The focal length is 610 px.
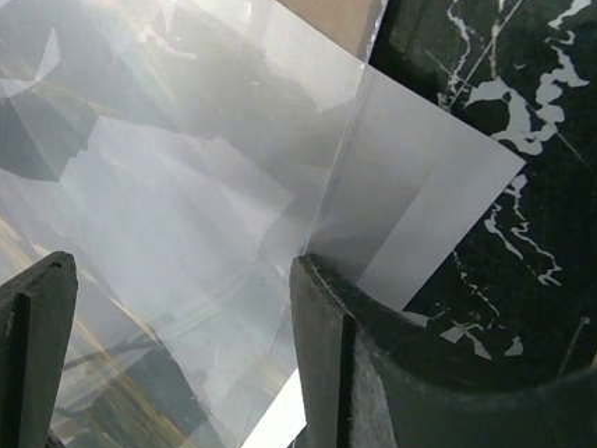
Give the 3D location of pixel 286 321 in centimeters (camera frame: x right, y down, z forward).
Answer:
(-0.4, 2.7, 17.3)

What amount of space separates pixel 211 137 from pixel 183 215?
3.6 cm

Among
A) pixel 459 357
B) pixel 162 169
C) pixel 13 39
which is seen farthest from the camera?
pixel 13 39

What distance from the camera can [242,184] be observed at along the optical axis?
15.9cm

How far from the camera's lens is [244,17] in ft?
0.432

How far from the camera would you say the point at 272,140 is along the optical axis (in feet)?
0.472

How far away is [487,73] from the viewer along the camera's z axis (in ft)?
0.348

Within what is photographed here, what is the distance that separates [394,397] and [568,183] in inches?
2.13

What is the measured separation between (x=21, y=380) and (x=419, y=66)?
0.090 m

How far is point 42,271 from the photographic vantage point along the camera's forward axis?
0.120m

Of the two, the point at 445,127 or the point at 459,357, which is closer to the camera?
the point at 459,357

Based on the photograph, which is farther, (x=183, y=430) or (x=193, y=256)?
(x=183, y=430)

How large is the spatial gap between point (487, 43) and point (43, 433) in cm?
11.1

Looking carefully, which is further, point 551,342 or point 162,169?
point 162,169

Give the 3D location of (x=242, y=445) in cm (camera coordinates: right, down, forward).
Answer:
(-2.2, 8.3, 23.1)

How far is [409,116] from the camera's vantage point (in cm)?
11.8

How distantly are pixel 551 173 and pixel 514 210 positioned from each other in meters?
0.010

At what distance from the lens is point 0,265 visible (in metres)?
0.353

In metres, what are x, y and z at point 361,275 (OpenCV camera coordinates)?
(0.014, 0.012, 0.145)

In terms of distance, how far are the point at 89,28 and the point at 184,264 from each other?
0.080 m

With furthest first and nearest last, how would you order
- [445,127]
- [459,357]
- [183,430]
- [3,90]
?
[183,430] > [3,90] > [445,127] > [459,357]

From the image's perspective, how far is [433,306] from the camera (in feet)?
0.456

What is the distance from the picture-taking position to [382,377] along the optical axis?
7.8 centimetres
